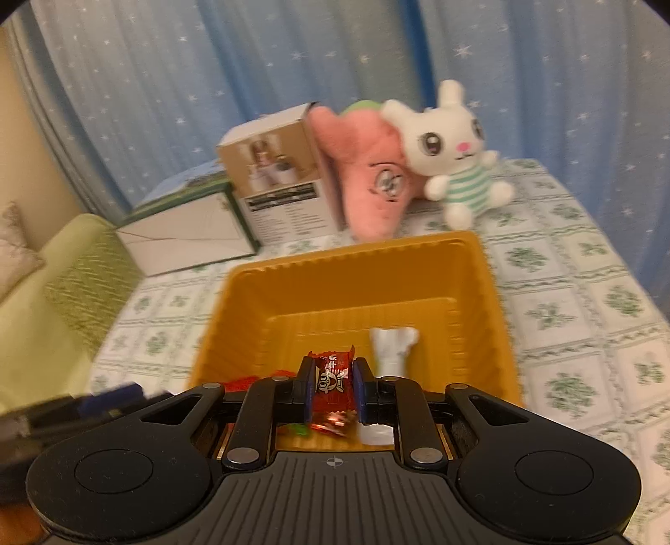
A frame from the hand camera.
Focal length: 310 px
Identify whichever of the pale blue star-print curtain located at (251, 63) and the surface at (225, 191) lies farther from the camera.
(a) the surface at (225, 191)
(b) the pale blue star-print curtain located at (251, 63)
(b) the pale blue star-print curtain located at (251, 63)

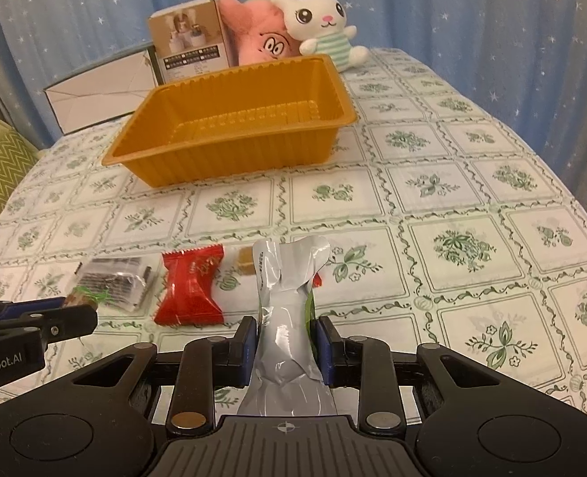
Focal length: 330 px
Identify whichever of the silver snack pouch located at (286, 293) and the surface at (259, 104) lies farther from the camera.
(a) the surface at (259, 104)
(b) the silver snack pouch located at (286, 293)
(a) the surface at (259, 104)

